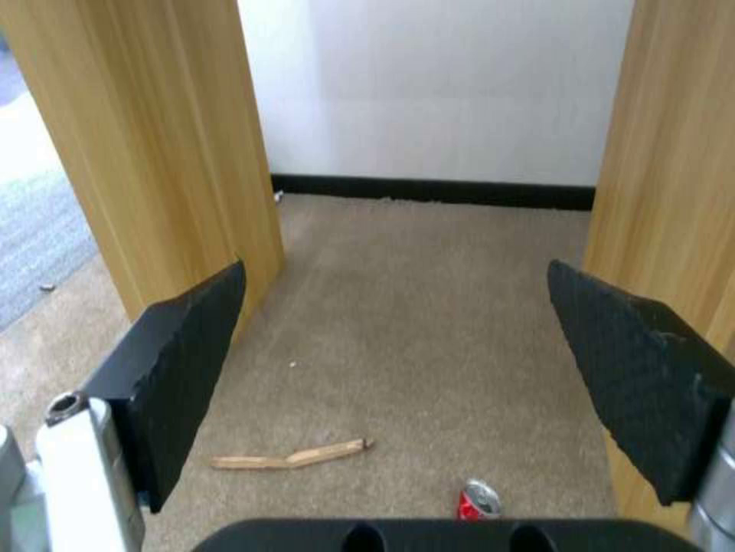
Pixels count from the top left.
Point to a can, then give the depth in mm.
Answer:
column 481, row 500, 469 mm
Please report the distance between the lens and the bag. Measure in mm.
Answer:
I don't see any bag in this image.
